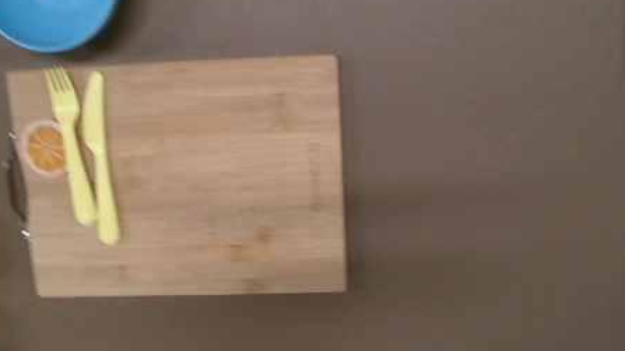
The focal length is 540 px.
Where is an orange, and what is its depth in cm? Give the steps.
Location: (41, 147)
Opposite edges: (42, 120), (42, 174)
Apparent size = 174 - 120 = 54 px
Physical size ≈ 5.4 cm
Depth = focal length * physical size / apparent size = 540 * 5.4 / 54 = 54.0 cm
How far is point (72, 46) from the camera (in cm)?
49.2
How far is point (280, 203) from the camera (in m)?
0.54
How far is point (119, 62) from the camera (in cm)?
53.9
